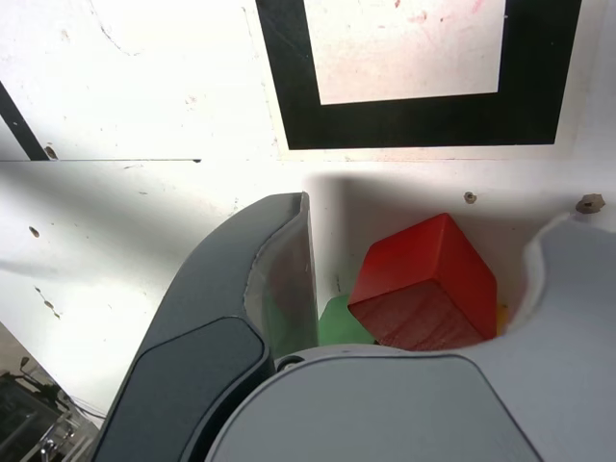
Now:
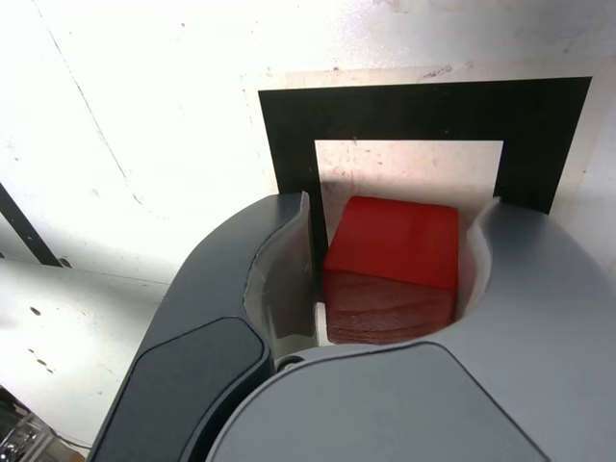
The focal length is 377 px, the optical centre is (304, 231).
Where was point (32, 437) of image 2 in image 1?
[70, 435]
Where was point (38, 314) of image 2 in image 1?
[37, 235]
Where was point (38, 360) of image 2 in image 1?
[45, 302]
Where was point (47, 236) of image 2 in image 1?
[30, 117]
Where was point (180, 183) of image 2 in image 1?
out of view
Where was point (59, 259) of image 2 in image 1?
[44, 148]
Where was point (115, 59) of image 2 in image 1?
out of view
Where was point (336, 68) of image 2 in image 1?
out of view
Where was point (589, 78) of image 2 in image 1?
out of view
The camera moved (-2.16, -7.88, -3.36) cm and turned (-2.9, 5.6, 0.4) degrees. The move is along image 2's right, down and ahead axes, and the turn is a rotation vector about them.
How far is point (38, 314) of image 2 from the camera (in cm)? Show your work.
Same point in image 1: (37, 235)
Lens distortion: small
Corrected for the turn = (37, 235) rotated by (2.9, -5.6, -0.4) degrees = (-23, 218)
Disparity in y = 218 - 314 = -96 px
Pixels from centre = 218 - 231 = -13 px
Depth = (focal length * move down - pixels from centre * move ahead) / disparity = (377 * (-7.88) - (-13) * (-3.36)) / (-96) = (-2970.76 - 43.68) / (-96) = -3014.44 / (-96) = 31.4 cm
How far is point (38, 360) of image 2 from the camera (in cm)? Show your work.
Same point in image 1: (45, 302)
Lens distortion: small
Corrected for the turn = (45, 302) rotated by (2.9, -5.6, -0.4) degrees = (-10, 289)
Disparity in y = 289 - 360 = -71 px
Pixels from centre = 289 - 231 = 58 px
Depth = (focal length * move down - pixels from centre * move ahead) / disparity = (377 * (-7.88) - 58 * (-3.36)) / (-71) = (-2970.76 - (-194.88)) / (-71) = -2775.88 / (-71) = 39.1 cm
